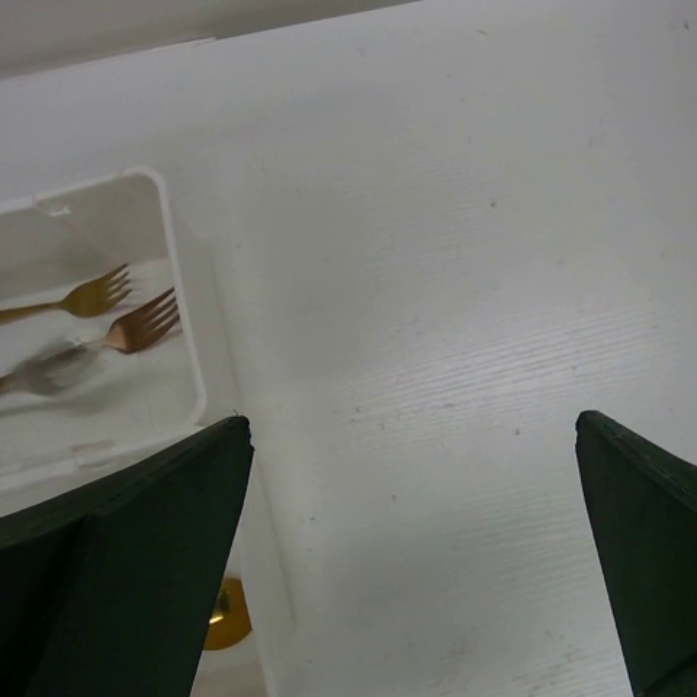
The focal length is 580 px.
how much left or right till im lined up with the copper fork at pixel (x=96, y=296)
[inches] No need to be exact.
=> left 8 inches
